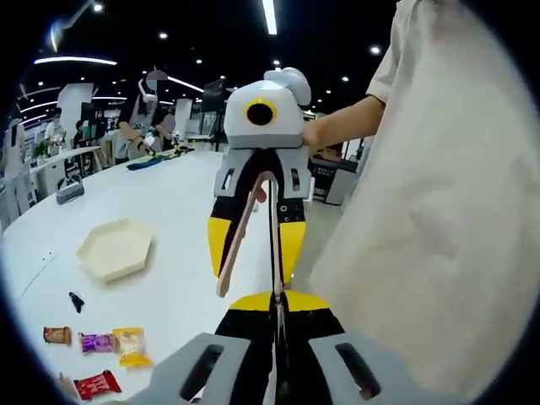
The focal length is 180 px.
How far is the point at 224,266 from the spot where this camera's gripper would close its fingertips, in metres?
0.036

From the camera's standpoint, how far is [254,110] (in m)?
0.136

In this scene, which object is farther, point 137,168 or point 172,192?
point 137,168

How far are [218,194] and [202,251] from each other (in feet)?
0.902

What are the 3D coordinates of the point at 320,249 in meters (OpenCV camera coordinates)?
(0.497, 0.457, 1.894)

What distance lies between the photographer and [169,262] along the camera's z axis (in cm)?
31.8

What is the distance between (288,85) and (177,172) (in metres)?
0.931

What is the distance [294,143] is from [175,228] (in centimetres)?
41.1

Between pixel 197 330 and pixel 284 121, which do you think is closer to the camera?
pixel 284 121

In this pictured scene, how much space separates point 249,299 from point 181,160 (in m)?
1.320

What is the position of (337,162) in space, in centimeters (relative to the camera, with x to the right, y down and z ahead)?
(106.0, -76.4, 282.4)

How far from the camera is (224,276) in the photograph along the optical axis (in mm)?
117

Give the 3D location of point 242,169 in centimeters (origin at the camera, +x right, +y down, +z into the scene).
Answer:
(-3.1, -3.7, 16.7)

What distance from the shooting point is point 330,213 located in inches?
111.25

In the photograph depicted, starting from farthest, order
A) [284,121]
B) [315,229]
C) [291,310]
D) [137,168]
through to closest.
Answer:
[315,229]
[137,168]
[284,121]
[291,310]

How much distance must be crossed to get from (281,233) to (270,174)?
7.4 centimetres

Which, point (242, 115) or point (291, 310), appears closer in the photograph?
point (291, 310)

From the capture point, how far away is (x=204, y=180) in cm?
81.8

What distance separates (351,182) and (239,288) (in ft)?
9.565

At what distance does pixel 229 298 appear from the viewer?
0.282 metres

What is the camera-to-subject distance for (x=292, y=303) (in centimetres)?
9.0

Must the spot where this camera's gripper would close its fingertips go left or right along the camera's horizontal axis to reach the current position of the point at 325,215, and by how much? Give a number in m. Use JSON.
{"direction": "right", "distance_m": 0.791}

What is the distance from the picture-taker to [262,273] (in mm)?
357

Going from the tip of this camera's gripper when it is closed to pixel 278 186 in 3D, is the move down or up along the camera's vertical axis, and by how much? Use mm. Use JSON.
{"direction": "up", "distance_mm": 70}

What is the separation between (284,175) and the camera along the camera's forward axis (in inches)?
6.22

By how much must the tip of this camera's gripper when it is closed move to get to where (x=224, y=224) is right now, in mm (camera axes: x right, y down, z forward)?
(-38, -37, 15)

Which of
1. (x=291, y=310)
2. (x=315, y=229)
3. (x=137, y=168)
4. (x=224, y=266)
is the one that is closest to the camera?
(x=291, y=310)
